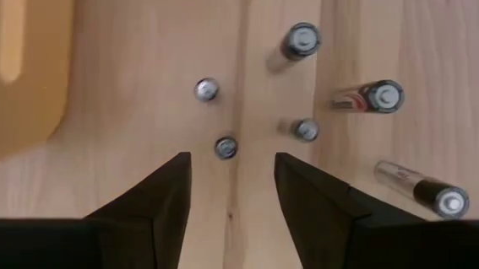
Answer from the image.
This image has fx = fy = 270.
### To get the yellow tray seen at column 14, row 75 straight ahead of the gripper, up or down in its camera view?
up

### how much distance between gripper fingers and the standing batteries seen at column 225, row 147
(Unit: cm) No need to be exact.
5 cm

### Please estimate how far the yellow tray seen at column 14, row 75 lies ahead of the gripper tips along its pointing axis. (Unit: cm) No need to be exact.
2 cm

